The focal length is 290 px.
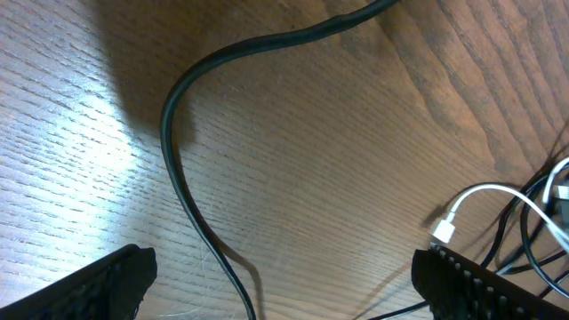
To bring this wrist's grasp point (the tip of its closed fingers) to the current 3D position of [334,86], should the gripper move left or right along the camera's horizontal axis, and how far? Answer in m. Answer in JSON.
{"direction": "right", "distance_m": 0.025}

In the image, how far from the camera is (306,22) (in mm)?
124

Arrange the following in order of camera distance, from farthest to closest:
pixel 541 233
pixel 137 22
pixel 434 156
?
pixel 541 233
pixel 434 156
pixel 137 22

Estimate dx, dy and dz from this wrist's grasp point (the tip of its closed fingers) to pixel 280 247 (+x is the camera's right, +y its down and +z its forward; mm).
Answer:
(-3, 22, 90)

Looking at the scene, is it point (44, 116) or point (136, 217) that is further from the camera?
point (136, 217)

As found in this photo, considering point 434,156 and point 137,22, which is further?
point 434,156

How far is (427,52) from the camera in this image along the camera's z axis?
14.8 centimetres

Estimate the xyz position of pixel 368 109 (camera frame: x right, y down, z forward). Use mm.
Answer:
(44, -27, 155)

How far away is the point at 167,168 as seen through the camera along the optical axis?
136mm

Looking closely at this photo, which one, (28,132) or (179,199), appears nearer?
(28,132)

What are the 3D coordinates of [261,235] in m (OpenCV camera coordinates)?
(-0.015, 0.045, 0.176)

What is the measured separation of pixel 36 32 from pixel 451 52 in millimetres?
183

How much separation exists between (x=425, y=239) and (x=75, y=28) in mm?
252

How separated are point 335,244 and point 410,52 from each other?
128 millimetres

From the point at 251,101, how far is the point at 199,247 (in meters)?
0.090

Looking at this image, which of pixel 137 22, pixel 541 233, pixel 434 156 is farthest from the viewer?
pixel 541 233

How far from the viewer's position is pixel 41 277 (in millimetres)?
145

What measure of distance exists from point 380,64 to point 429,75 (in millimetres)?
33

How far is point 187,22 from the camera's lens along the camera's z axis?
111 mm

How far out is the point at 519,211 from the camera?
25.3cm

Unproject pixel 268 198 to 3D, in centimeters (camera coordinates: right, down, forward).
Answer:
(-1.0, 2.1, 16.3)

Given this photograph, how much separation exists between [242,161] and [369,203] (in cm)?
9.2

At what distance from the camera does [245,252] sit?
17.8cm

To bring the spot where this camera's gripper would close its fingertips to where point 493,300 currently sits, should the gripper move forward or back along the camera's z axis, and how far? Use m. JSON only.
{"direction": "back", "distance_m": 0.029}

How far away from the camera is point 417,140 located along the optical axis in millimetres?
176

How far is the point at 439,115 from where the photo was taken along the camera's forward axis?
0.562ft

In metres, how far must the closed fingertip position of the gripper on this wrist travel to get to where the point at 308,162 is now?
0.073
